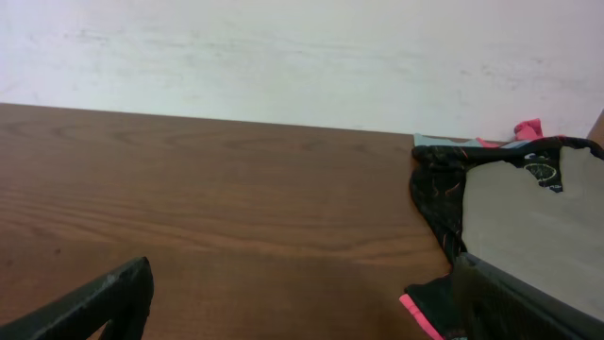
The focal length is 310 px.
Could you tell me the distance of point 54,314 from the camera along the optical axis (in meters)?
0.063

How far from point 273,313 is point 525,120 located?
1.967 ft

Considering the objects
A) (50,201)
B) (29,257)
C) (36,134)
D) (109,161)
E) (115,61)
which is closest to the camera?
(29,257)

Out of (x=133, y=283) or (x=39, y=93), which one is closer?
(x=133, y=283)

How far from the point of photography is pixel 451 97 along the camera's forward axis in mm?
569

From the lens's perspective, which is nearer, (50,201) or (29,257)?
(29,257)

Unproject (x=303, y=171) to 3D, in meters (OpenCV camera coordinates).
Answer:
(0.006, 0.004, 0.461)

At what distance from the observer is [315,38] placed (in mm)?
528

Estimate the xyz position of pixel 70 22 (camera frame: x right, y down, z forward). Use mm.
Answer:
(-404, -258, 534)

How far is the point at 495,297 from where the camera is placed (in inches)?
2.87

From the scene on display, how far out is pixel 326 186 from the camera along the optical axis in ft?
1.409

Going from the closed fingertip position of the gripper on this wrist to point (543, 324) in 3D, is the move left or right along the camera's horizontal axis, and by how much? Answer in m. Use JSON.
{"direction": "right", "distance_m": 0.049}

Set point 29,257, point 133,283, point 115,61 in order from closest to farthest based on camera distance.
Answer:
point 133,283 < point 29,257 < point 115,61

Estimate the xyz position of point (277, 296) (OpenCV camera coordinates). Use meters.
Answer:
(-0.019, 0.115, 0.276)

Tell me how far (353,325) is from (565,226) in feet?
0.949

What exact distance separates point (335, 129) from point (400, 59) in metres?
0.170

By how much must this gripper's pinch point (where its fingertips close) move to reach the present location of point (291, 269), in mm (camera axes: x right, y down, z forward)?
(-8, 65, 207)

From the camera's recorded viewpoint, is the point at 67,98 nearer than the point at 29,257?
No

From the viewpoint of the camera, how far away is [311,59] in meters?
0.546

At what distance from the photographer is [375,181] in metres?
0.450

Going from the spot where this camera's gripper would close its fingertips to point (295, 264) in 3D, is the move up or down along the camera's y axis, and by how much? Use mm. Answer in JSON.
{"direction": "down", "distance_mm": 62}

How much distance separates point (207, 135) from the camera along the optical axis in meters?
0.545

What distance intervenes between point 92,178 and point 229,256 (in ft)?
0.799

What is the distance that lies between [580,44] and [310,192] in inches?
21.04

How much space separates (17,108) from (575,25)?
3.344 feet

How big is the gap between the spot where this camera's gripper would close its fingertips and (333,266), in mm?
226

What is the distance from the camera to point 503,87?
0.557 metres
